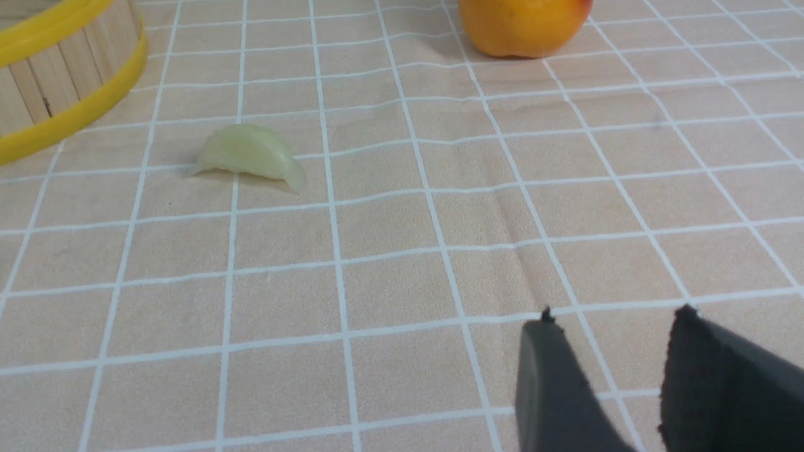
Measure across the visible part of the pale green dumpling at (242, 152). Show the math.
Physical span ~ 4.9 cm
Endpoints: (204, 145), (298, 163)
Span in pixels = sqrt((298 - 204)**2 + (163 - 145)**2) = 96 px
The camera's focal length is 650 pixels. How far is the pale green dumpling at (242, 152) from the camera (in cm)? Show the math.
Depth = focal length * physical span / span in pixels = 650 * 4.9 / 96 = 33.2 cm
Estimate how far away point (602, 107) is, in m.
0.368
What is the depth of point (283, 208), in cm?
32.0
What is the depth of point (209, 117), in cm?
37.7
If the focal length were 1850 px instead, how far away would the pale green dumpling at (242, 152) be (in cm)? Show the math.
Depth = focal length * physical span / span in pixels = 1850 * 4.9 / 96 = 94.4 cm
